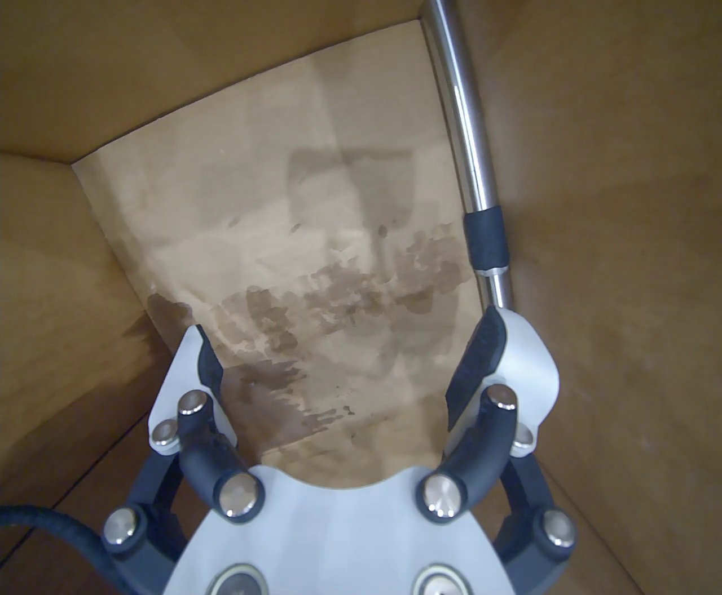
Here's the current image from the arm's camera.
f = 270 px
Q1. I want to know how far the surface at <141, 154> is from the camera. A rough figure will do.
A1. Approx. 6 in.

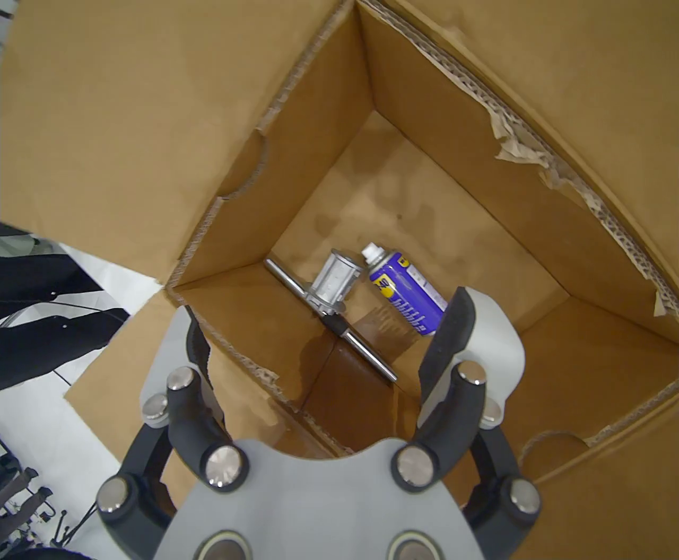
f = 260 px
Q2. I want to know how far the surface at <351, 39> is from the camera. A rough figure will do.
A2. Approx. 6 in.

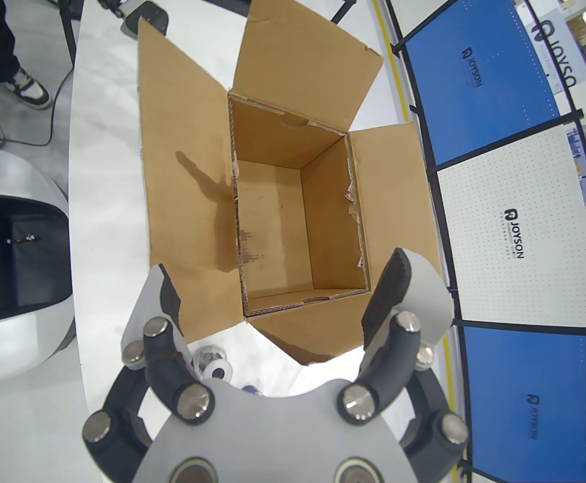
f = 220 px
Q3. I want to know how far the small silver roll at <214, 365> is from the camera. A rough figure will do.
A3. Approx. 13 in.

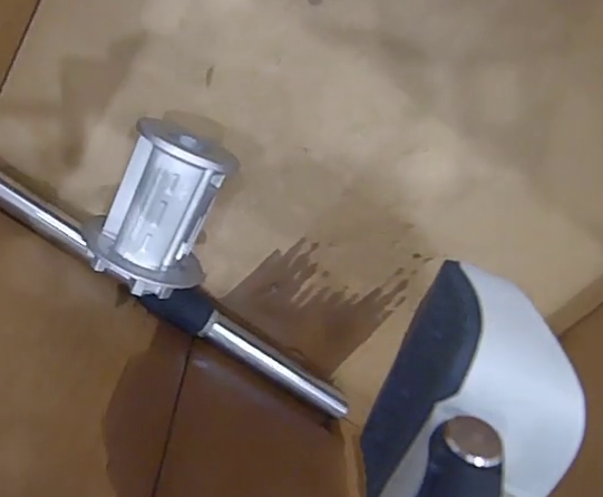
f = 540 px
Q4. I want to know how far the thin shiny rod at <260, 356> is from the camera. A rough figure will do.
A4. Approx. 11 in.

